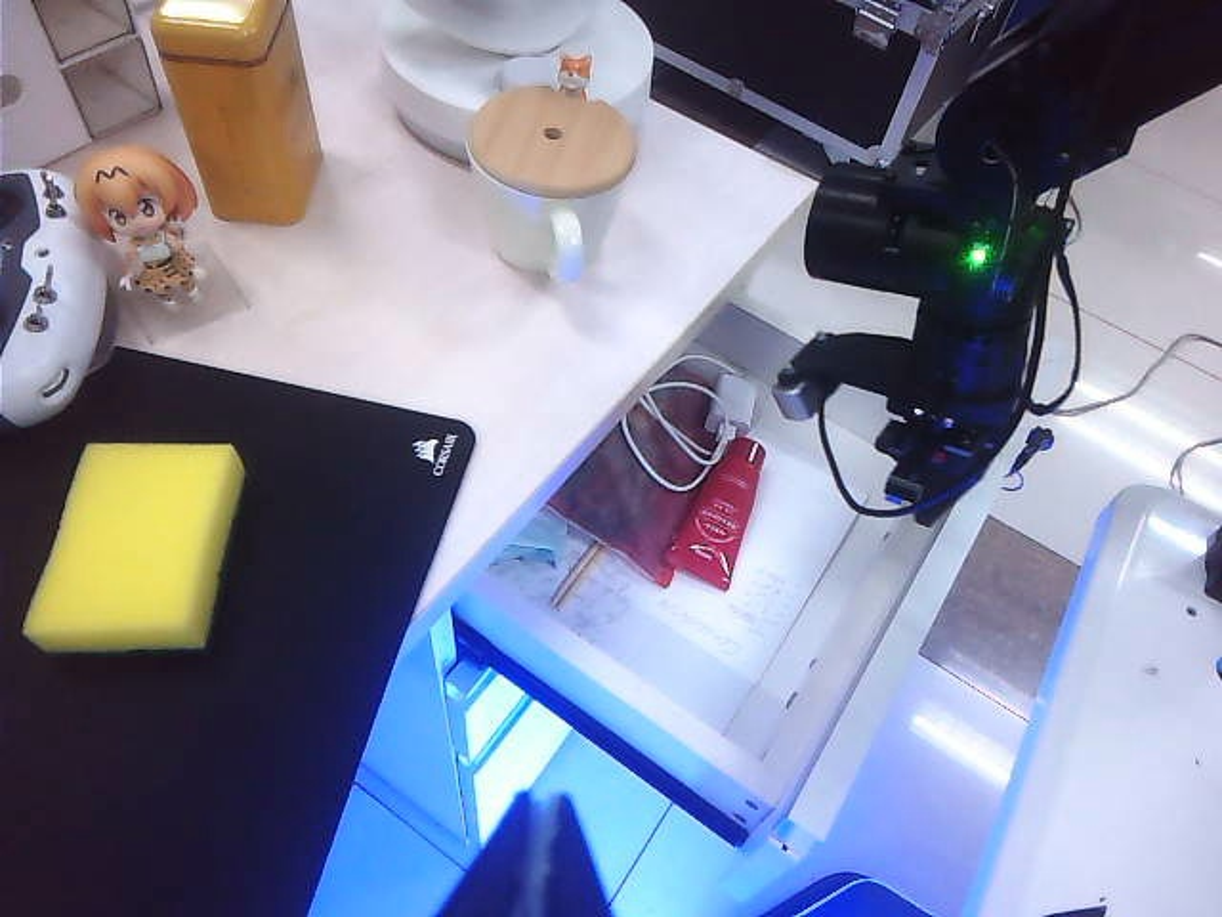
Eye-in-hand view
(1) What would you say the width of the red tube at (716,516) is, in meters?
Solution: Roughly 0.047m.
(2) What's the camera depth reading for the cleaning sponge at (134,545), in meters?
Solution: Roughly 0.396m.
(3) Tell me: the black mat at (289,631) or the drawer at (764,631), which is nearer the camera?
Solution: I'd say the black mat.
